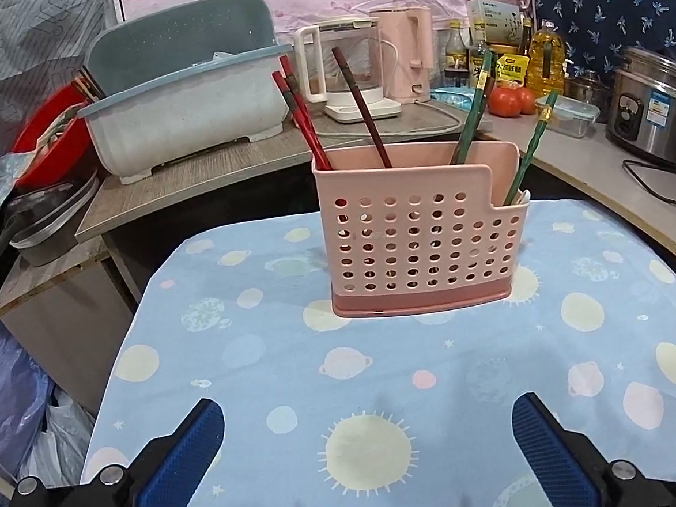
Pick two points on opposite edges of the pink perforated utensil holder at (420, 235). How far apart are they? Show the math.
Actual size: about 16.0 cm
Edges: (418, 142), (429, 312)
Size in the image = sqrt((429 - 418)^2 + (312 - 142)^2) = 170 px
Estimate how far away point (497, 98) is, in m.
0.73
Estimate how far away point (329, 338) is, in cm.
32.1
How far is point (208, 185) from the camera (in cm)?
49.4
